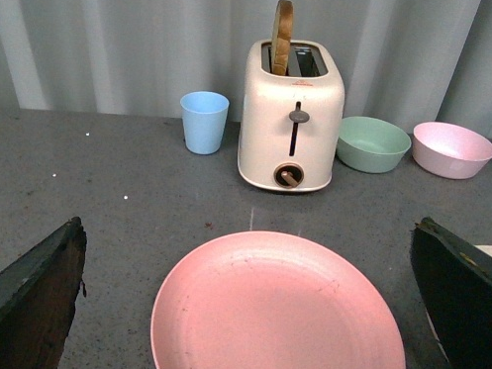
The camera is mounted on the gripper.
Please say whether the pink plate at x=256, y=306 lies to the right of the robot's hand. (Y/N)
Y
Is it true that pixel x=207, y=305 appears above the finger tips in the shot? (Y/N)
N
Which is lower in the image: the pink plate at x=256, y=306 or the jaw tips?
the pink plate at x=256, y=306
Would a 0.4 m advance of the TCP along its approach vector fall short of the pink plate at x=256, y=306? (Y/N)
N
